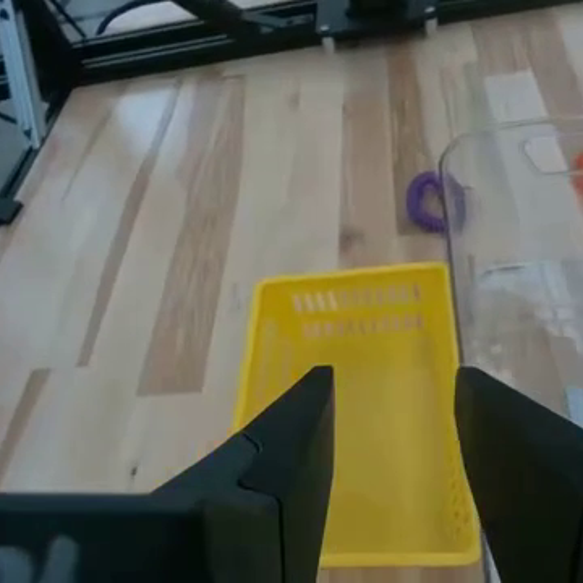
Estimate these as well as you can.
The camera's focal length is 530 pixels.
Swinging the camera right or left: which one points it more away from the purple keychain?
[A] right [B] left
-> B
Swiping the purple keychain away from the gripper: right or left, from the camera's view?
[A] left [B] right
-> B
